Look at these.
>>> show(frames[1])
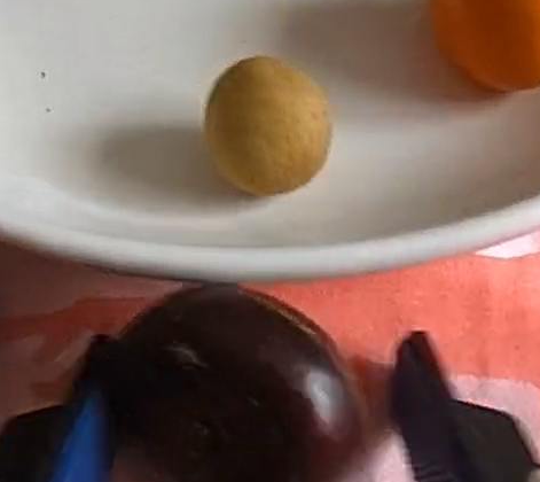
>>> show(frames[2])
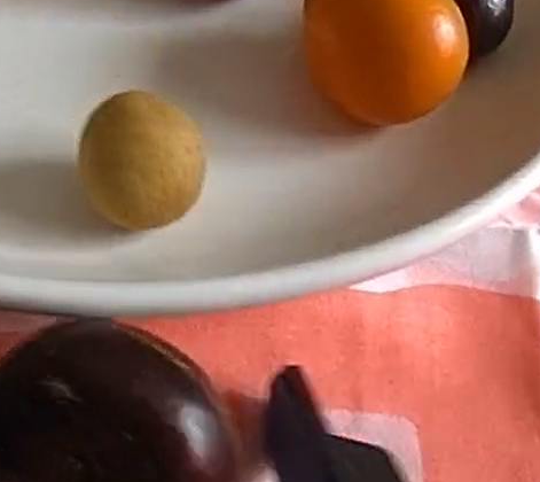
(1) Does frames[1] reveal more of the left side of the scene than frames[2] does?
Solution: yes
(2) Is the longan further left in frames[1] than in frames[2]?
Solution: no
